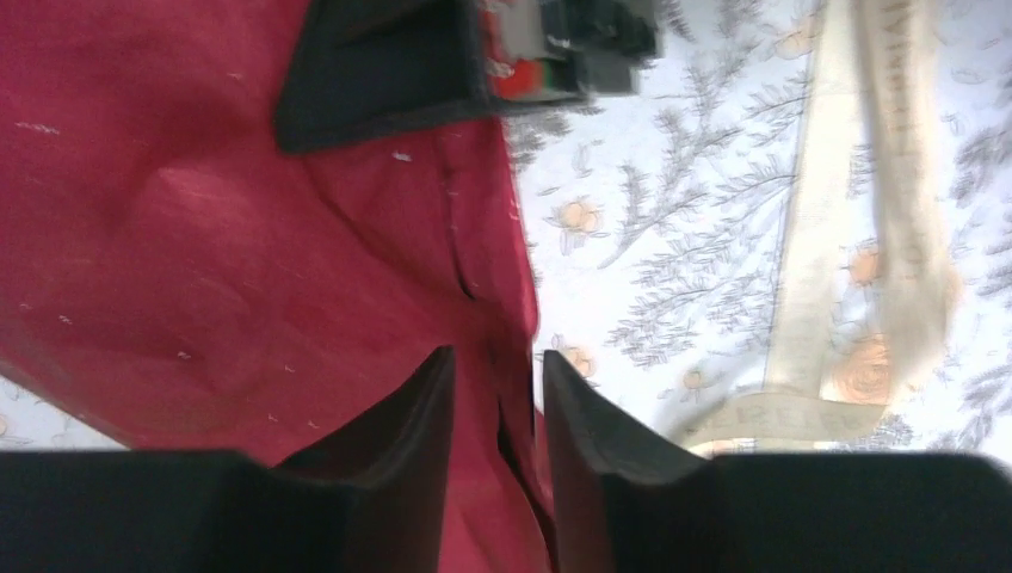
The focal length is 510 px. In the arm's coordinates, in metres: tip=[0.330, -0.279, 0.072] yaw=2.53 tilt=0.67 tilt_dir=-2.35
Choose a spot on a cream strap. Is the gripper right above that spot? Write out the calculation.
Cream strap: at (824, 238)
Spot straight below the gripper: (485, 311)
Gap right in the picture ≈ 0.146 m
Gap up in the picture ≈ 0.028 m
Picture right, in the arm's axes = (cos(yaw), sin(yaw)) = (cos(2.53), sin(2.53)) = (-0.819, 0.574)
Picture up, in the arm's axes = (-sin(yaw), cos(yaw)) = (-0.574, -0.819)
Move = gap right · picture right + gap up · picture up = 0.146 · (-0.819, 0.574) + 0.028 · (-0.574, -0.819) = (-0.136, 0.061) m
Goal = tip + move = (0.330, -0.279) + (-0.136, 0.061) = (0.194, -0.218) m
Distance to move = √((-0.136)² + 0.061²) = 0.149 m
Lined up (within 0.02 m)? 0.149 ≥ 0.02, so no
